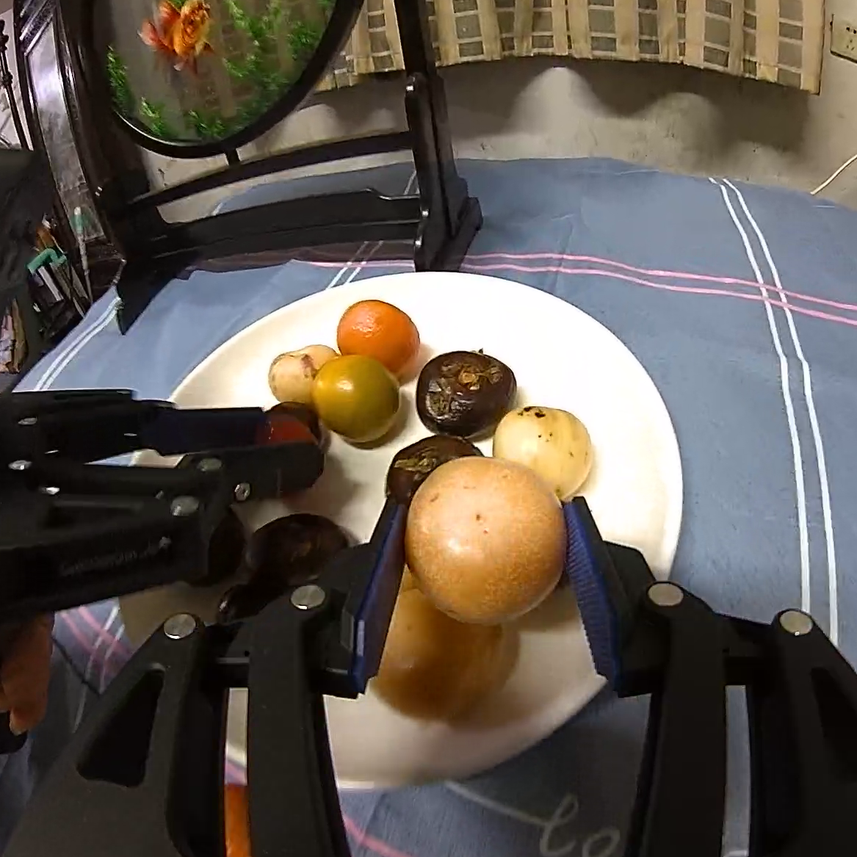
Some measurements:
**Using a heat-style depth colormap where near is light and far is dark, would the yellow-green fruit at [357, 395] or the tan round fruit at [484, 534] be the lighter patch? Answer the yellow-green fruit at [357, 395] or the tan round fruit at [484, 534].**
the tan round fruit

**Flicking between left and right images of a stereo camera here, which would appear to jump more: the tan round fruit at [484, 534] or the yellow-green fruit at [357, 395]?**
the tan round fruit

